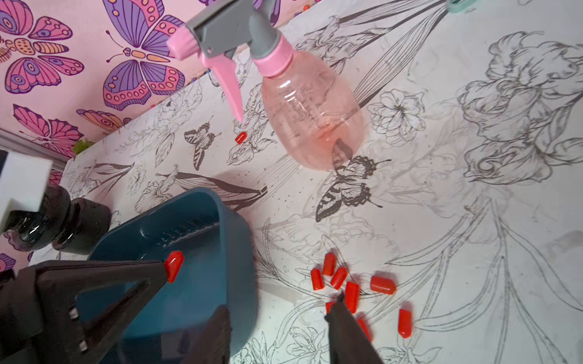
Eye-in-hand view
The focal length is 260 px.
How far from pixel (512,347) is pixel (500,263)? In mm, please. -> approx. 49 mm
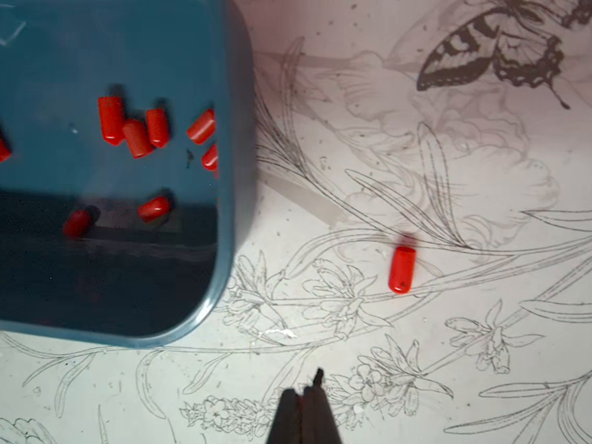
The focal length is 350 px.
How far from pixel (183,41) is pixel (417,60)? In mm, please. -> approx. 118 mm
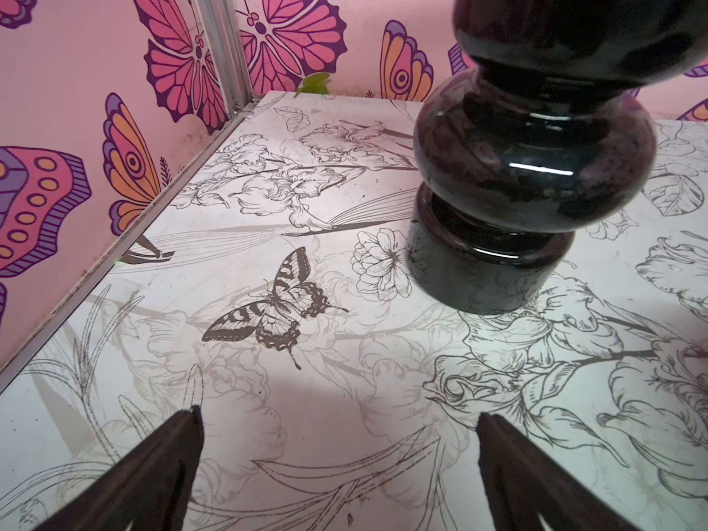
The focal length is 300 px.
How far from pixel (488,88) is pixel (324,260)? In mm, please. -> approx. 144 mm
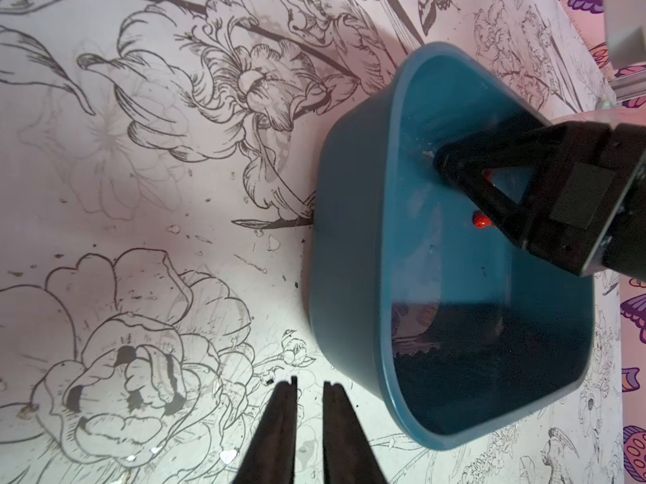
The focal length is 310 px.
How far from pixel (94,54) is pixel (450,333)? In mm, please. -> approx. 258 mm
